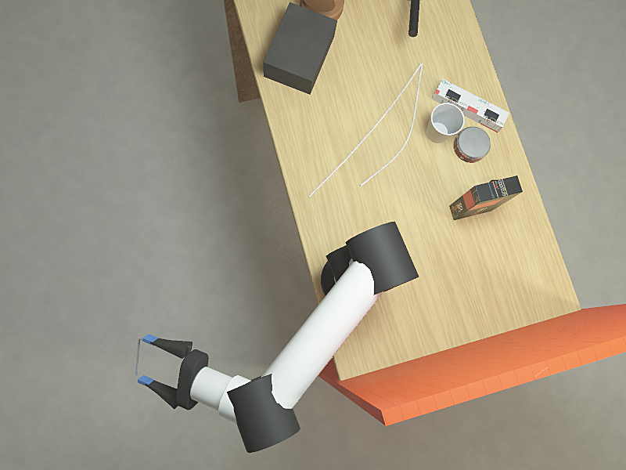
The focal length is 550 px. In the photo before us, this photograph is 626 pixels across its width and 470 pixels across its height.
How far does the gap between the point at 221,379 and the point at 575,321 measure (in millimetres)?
706

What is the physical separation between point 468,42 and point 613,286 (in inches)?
54.65

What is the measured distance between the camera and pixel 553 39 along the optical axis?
97.88 inches

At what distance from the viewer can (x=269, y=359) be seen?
2.133m

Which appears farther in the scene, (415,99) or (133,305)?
(133,305)

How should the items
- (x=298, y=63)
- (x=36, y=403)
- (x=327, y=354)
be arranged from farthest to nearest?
(x=36, y=403) → (x=298, y=63) → (x=327, y=354)

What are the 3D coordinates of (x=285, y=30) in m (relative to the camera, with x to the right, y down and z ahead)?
(-0.067, -0.489, 1.326)

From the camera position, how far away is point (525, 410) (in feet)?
7.092

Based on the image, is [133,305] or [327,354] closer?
[327,354]

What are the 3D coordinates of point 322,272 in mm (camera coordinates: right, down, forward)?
(22, 85, 1263)

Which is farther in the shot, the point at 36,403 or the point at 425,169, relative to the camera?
the point at 36,403

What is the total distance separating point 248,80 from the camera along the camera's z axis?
2.155 meters

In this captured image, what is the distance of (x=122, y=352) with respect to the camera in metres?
2.100

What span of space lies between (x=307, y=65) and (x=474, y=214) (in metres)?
0.534

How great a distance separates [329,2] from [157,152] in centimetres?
117.6

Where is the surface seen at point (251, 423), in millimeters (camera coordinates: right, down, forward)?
(-108, 330, 969)

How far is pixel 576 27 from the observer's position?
250.7cm

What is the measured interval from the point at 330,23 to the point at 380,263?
0.662 meters

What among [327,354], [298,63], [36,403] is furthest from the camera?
[36,403]

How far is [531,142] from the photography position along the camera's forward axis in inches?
93.77

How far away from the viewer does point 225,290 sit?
7.126 ft

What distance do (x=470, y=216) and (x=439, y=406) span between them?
0.710 m

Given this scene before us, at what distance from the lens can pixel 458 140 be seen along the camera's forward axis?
1345 millimetres
